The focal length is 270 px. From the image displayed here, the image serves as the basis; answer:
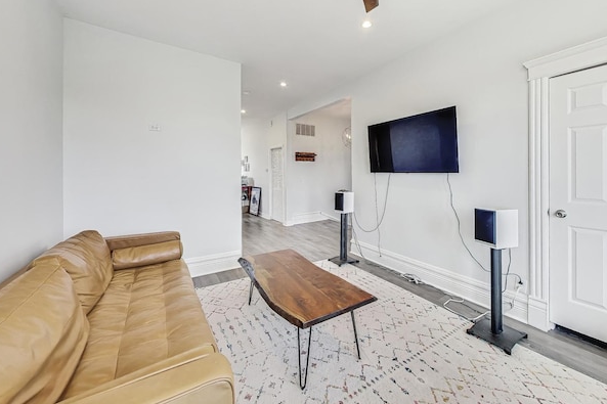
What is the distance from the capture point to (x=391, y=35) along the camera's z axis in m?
2.77

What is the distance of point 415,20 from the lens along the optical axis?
2.52m

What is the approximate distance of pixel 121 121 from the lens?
9.16 ft

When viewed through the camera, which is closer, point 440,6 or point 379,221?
point 440,6

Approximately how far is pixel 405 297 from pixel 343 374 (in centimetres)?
132

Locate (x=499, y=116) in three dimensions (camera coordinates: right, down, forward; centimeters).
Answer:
(174, -77, 239)

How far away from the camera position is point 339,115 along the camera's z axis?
265 inches

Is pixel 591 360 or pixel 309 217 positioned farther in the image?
pixel 309 217

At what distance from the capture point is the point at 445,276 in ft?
9.48

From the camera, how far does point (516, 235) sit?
81.0 inches

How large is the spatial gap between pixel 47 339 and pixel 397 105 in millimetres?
3572

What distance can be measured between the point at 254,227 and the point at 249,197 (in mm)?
2092

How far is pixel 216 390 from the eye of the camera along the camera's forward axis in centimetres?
87

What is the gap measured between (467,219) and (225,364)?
261 cm

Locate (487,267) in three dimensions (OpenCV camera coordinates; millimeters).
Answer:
(1716, 608, 2536)

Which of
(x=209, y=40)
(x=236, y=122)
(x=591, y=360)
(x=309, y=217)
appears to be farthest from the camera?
(x=309, y=217)

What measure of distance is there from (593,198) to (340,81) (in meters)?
3.22

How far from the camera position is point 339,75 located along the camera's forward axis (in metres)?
3.83

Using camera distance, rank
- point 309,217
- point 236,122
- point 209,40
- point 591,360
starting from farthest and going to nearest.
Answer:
point 309,217 → point 236,122 → point 209,40 → point 591,360

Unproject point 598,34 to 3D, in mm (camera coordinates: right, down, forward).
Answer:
(2053, -1173, 1882)

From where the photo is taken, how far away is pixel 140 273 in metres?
2.19

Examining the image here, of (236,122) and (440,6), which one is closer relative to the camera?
(440,6)

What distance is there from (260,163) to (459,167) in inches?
217
